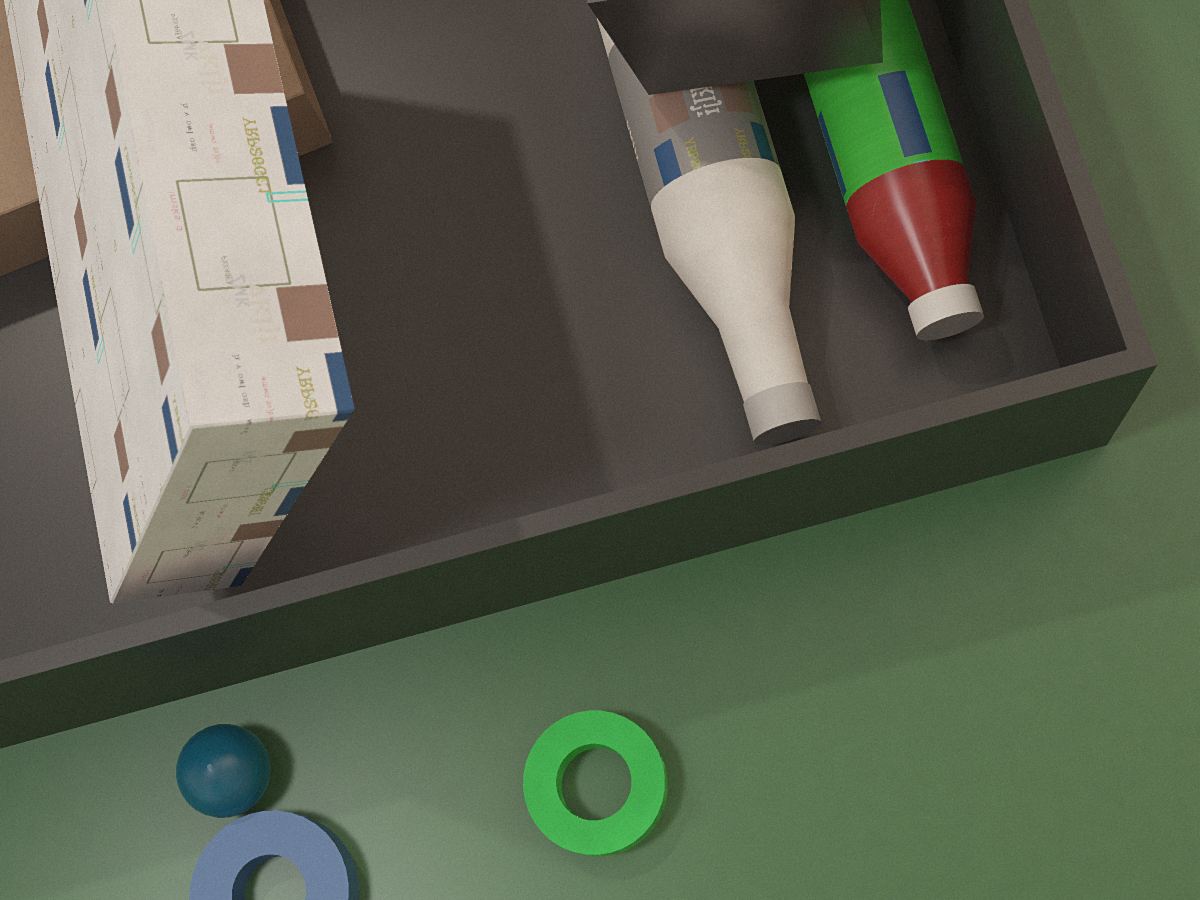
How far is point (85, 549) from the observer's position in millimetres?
854

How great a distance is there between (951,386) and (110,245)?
370mm

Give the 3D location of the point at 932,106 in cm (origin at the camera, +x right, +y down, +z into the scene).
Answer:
(14.5, -15.0, 81.6)

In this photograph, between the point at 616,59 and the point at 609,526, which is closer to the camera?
the point at 609,526

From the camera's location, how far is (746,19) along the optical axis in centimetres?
75.0

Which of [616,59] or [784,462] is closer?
[784,462]

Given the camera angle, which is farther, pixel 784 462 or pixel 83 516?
pixel 83 516

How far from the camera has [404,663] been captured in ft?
2.718

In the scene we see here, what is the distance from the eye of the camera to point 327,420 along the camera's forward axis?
61.5 cm

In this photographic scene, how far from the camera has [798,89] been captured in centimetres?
87.5

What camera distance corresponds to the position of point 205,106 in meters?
0.635

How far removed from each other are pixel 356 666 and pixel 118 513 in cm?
15.4

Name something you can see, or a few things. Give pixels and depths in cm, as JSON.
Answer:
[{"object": "ball", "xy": [223, 770], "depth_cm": 78.5}]

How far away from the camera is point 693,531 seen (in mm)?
775

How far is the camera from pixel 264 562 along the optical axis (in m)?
0.844

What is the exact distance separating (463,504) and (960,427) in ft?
0.773

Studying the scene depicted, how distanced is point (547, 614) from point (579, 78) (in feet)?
0.840

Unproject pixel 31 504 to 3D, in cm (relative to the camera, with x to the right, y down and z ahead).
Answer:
(-26.1, 2.5, 86.2)
